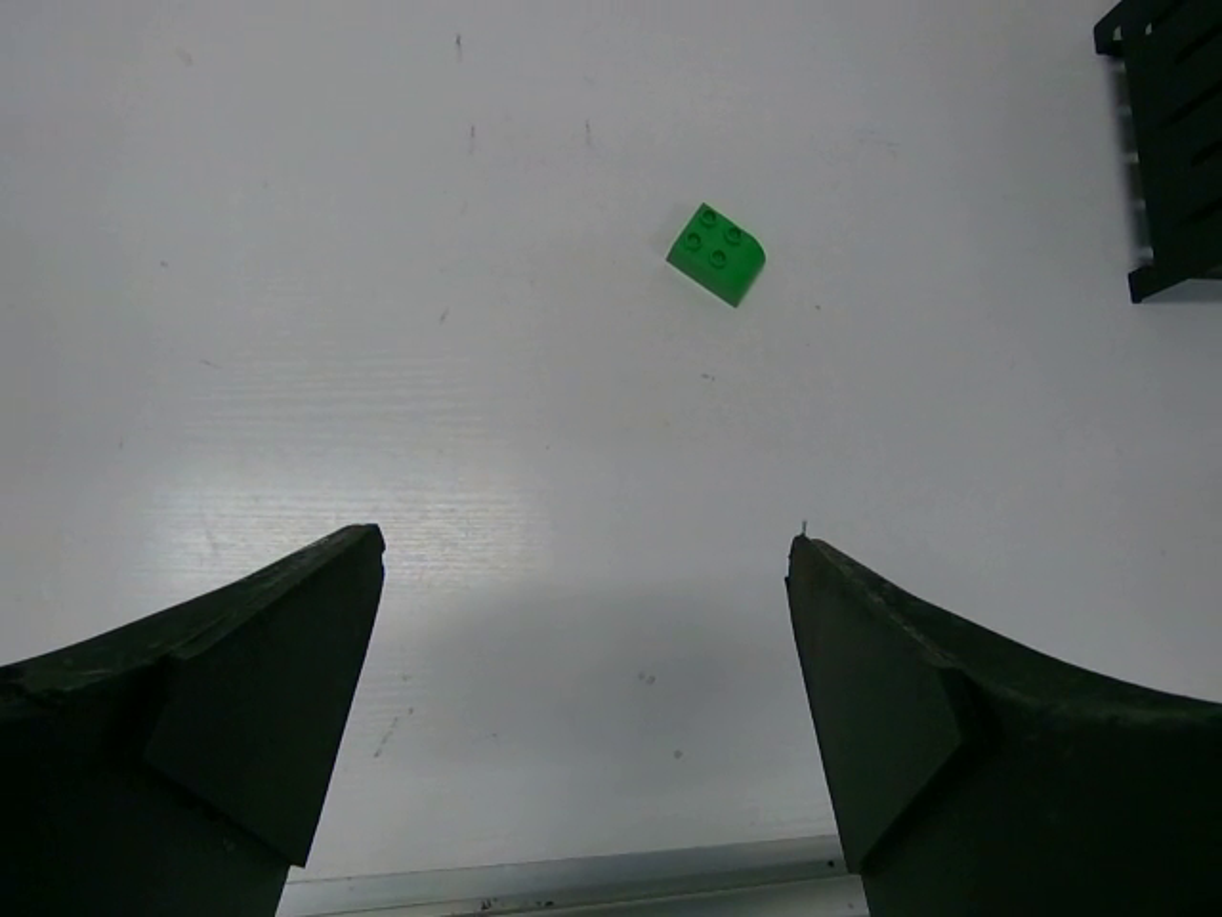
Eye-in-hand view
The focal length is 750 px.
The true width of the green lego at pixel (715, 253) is 0.045 m.
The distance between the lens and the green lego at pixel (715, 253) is 0.395 m.
